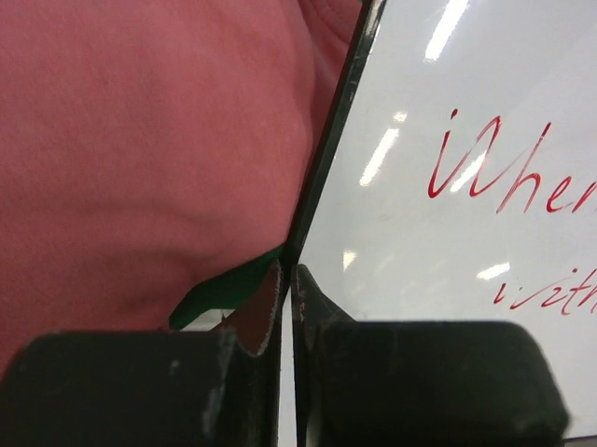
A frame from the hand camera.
**Question:** Which would the camera see as farther away: the spot at pixel (x=391, y=107) or the spot at pixel (x=253, y=332)?
**Answer:** the spot at pixel (x=391, y=107)

**Question:** Is the spot at pixel (x=496, y=254) further back in the scene than the spot at pixel (x=539, y=104)?
**Answer:** yes

**Question:** What is the distance between the camera and the spot at pixel (x=281, y=203)? No need to be exact. Spell it out.
**Answer:** one hundred thirty-nine millimetres

**Question:** How far off is the spot at pixel (x=566, y=310) from the spot at pixel (x=400, y=20)? No need to be exact. Spell it out.
**Answer:** two hundred seven millimetres

**Question:** Quick one: depth of the spot at pixel (x=400, y=20)? No need to be exact. Spell it out.
**Answer:** one hundred seventeen millimetres

**Question:** Does the spot at pixel (x=566, y=310) lie beyond 100 millimetres of the camera?
**Answer:** yes

**Question:** Checking: how far is the spot at pixel (x=539, y=104) from the spot at pixel (x=391, y=107)? No need to be exact. Spell it out.
**Answer:** sixty-six millimetres

**Question:** Give me the direct distance from the spot at pixel (x=496, y=254) to the spot at pixel (x=281, y=203). No need to be exact. Spell it out.
**Answer:** one hundred twenty millimetres

